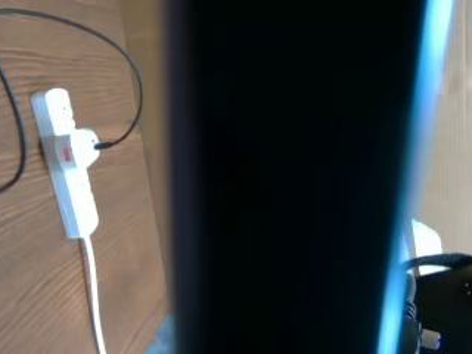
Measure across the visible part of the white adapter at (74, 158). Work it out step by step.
Actual span ≈ 20.4 cm
Edge pixels: (55, 89), (94, 230)
Span in the image = sqrt((94 - 55)^2 + (230 - 89)^2) = 146 px
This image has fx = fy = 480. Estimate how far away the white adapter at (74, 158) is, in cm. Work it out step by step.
Depth = focal length * actual span / span in the image = 480 * 20.4 / 146 = 67.1 cm
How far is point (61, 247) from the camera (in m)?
0.656
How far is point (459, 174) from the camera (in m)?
0.905
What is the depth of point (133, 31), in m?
0.952
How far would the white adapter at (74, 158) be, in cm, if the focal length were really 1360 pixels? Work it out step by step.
Depth = focal length * actual span / span in the image = 1360 * 20.4 / 146 = 190.0 cm
